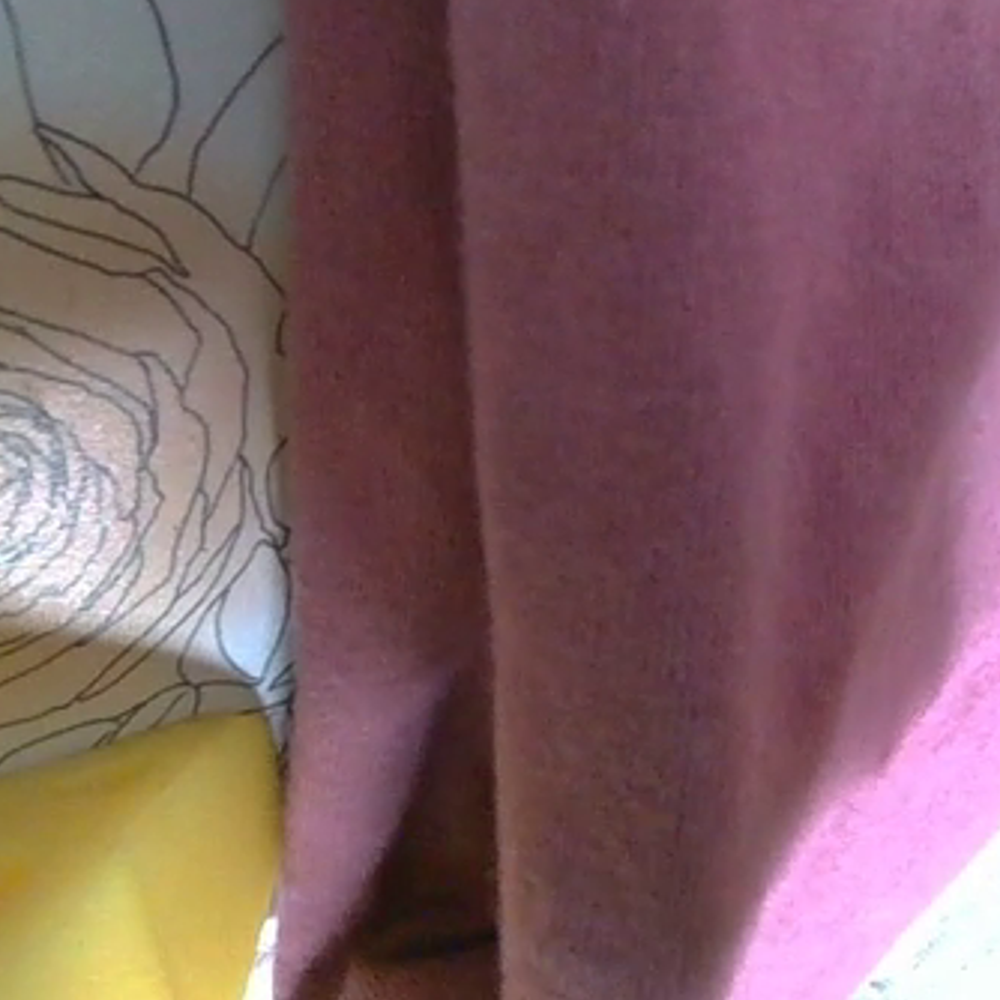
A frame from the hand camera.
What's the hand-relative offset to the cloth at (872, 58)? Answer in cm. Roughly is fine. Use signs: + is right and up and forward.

(+2, +5, +3)

